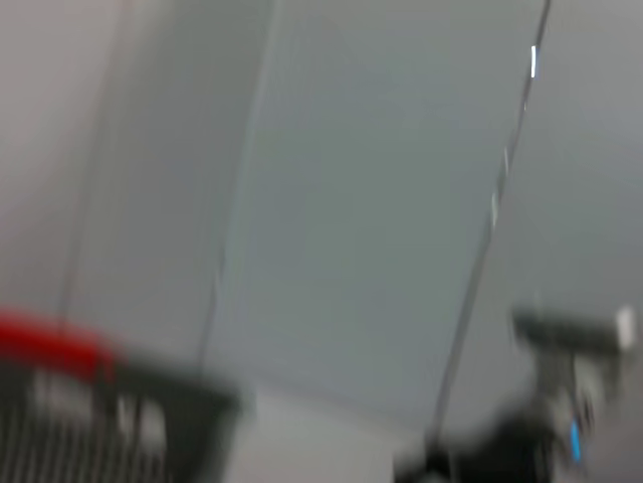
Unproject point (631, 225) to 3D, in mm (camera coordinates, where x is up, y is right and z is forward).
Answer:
(26, 415, 810)

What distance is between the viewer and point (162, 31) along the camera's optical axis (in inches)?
27.53

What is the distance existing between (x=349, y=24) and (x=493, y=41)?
7.38 inches

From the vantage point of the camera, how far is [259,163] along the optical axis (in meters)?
0.826

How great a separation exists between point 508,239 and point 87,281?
0.537 metres

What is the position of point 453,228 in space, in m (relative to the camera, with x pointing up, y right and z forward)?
(0.022, 0.187, 0.828)

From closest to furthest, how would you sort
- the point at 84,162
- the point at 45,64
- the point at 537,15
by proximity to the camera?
the point at 45,64
the point at 84,162
the point at 537,15

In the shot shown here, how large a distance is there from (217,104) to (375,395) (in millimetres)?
457

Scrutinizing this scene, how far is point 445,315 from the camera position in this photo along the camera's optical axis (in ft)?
2.776

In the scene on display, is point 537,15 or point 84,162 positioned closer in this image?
point 84,162

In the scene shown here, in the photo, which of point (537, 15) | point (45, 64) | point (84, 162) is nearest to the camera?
point (45, 64)

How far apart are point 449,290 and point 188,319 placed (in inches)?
14.43

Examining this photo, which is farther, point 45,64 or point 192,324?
point 192,324

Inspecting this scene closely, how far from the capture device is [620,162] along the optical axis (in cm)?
80.5

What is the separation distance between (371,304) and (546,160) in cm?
30.1

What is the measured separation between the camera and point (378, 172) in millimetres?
822

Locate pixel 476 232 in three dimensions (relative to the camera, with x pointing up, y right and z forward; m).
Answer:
(0.017, 0.218, 0.829)

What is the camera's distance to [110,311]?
0.724m

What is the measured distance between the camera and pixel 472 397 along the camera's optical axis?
2.840 feet

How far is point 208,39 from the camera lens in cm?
79.7

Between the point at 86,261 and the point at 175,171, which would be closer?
the point at 86,261

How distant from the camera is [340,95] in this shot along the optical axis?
810 mm

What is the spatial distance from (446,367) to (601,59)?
1.488 feet
